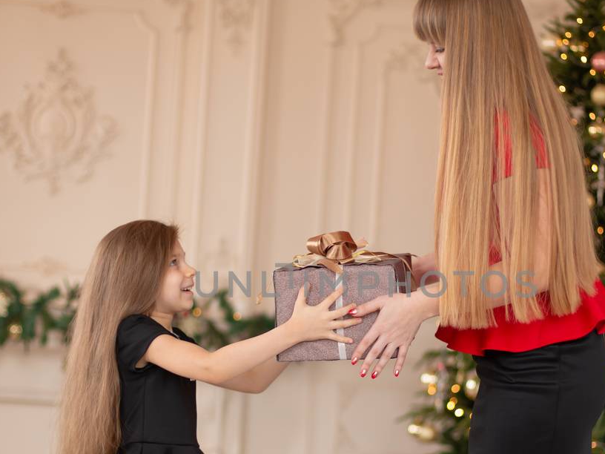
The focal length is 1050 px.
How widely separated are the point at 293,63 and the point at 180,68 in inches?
21.8

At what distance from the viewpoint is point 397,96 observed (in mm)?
5212

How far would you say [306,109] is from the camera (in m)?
5.22

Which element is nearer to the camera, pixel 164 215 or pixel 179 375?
pixel 179 375

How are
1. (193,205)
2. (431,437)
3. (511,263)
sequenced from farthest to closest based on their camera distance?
(193,205)
(431,437)
(511,263)

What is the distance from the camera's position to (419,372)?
504 centimetres

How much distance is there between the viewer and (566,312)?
1.88 meters

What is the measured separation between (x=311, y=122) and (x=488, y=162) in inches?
132

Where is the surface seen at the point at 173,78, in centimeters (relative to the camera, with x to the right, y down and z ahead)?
(-63, -72, 523)

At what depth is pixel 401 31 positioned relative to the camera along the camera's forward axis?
5.22 meters

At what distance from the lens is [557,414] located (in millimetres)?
1890

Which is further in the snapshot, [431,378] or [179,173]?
[179,173]

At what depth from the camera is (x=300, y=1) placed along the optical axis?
5.24 meters

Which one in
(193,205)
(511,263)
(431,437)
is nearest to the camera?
(511,263)

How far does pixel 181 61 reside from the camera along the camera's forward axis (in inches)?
205

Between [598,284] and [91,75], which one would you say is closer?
[598,284]

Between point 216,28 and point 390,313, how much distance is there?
3.42 meters

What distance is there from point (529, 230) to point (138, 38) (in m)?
3.73

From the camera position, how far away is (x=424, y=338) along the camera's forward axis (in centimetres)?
508

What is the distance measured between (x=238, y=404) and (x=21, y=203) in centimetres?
145

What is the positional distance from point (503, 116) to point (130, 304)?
863mm

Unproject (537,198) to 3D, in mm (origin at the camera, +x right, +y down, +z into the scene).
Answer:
(429, -52, 1900)

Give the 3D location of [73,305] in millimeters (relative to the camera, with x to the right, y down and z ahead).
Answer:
(-1065, 367, 4964)
